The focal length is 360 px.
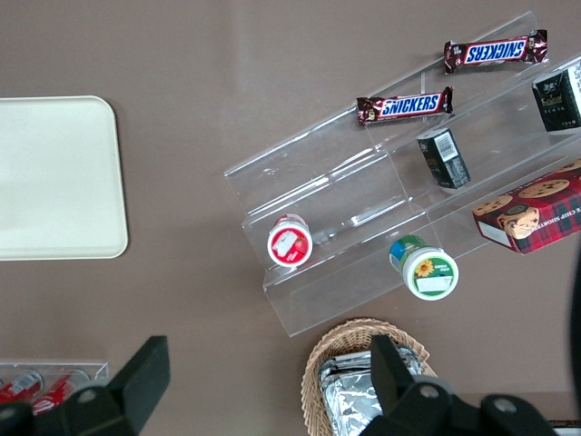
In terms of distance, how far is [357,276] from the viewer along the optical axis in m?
0.537

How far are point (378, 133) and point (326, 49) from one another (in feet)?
0.481

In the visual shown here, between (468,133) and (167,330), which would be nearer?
(468,133)

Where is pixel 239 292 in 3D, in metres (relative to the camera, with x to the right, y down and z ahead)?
(-0.095, 0.129, 0.604)

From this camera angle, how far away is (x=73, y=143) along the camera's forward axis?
0.565 m

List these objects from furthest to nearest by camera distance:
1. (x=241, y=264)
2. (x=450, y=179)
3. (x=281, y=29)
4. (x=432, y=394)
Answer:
(x=241, y=264) > (x=281, y=29) > (x=450, y=179) > (x=432, y=394)

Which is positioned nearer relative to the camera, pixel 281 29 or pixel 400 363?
pixel 400 363

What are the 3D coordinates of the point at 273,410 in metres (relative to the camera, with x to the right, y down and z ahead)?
(-0.040, 0.345, 0.640)

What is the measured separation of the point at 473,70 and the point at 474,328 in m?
0.415

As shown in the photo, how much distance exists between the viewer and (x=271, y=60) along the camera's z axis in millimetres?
539

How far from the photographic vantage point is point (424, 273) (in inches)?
13.75

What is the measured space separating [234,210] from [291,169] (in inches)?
4.43

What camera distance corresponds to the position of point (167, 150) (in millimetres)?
563

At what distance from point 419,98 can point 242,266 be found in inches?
14.66

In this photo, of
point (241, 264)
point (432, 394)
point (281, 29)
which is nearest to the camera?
point (432, 394)

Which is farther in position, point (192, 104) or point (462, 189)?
point (192, 104)

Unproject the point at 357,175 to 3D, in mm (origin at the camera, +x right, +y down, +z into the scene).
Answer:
(96, -62, 566)

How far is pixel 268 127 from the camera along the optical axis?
1.817 ft

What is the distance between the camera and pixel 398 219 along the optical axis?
0.572 metres

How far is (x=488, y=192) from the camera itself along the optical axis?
55.1 centimetres

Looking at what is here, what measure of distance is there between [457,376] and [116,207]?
642mm

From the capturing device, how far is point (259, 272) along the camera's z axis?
23.63 inches

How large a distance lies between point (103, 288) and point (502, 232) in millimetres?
591
